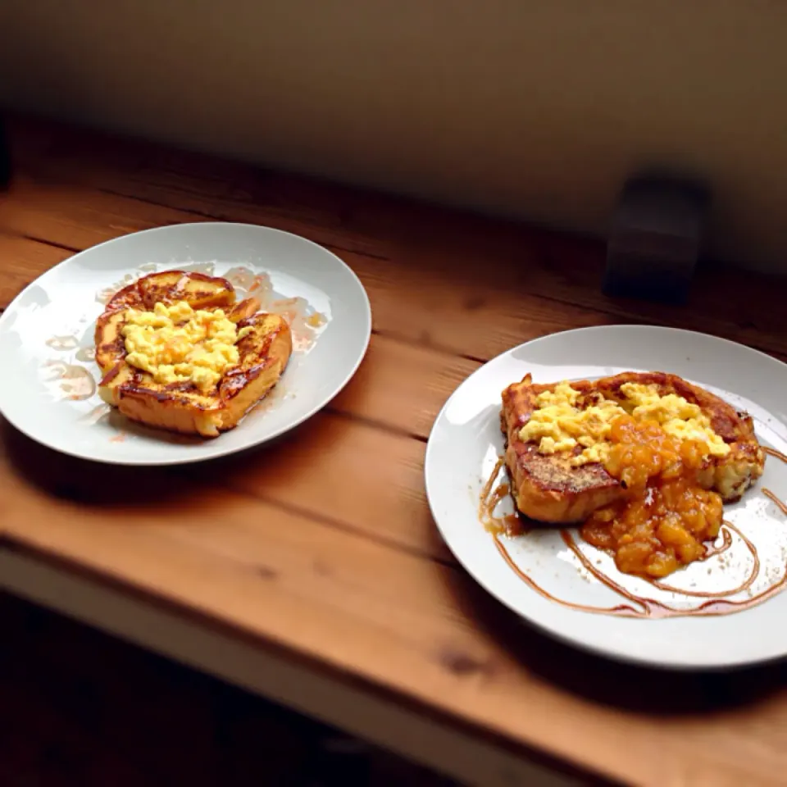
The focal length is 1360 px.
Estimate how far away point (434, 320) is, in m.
0.871
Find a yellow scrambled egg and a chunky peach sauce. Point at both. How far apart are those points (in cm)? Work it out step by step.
Yellow scrambled egg: at (601, 416), depth: about 74.5 cm
Chunky peach sauce: at (654, 501), depth: about 71.4 cm
Gap in the image plane: about 5.0 cm
Depth gap = 74.5 - 71.4 = 3.1 cm
Distance = sqrt(gap in the image plane^2 + depth gap^2) = sqrt(5.0^2 + 3.1^2) = 5.9 cm
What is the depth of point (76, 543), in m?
0.739
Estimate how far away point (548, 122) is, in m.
0.888
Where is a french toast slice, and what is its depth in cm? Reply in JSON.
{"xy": [592, 479], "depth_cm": 71.1}
